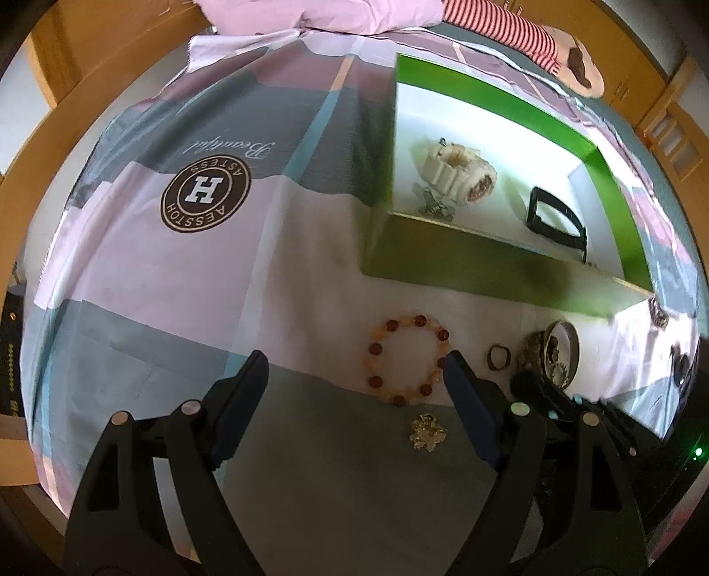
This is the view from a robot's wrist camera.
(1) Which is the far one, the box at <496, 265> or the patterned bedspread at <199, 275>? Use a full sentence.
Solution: Between the patterned bedspread at <199, 275> and the box at <496, 265>, the one that lies farther from the camera is the patterned bedspread.
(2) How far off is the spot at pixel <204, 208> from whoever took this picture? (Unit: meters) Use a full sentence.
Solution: From the viewpoint of this photo, the spot at pixel <204, 208> is 0.184 meters away.
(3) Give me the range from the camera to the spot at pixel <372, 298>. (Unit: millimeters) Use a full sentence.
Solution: Seen from the camera, the spot at pixel <372, 298> lies at a depth of 176 millimeters.
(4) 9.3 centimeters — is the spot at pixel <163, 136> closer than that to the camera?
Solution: no
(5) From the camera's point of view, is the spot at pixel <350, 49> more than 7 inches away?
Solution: yes
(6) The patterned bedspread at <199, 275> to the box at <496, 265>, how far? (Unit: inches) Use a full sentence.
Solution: Taking depth into account, the patterned bedspread at <199, 275> and the box at <496, 265> are 7.4 inches apart.
